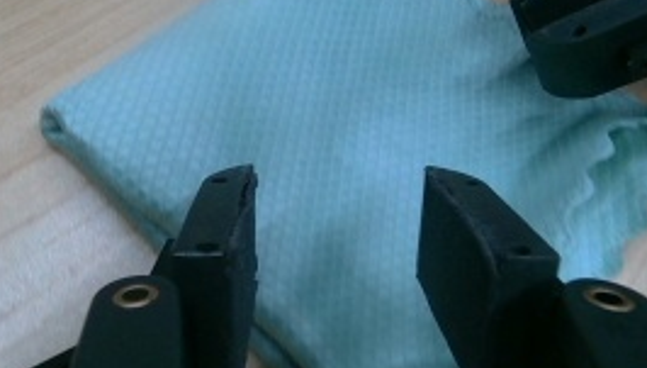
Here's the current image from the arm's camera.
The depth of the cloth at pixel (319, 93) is 14.3 cm.
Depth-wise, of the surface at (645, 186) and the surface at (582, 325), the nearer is the surface at (582, 325).
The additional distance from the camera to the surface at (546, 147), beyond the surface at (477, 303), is 7.2 cm.
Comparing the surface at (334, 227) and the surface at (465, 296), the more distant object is the surface at (334, 227).
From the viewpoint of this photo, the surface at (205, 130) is 11.7 cm away.
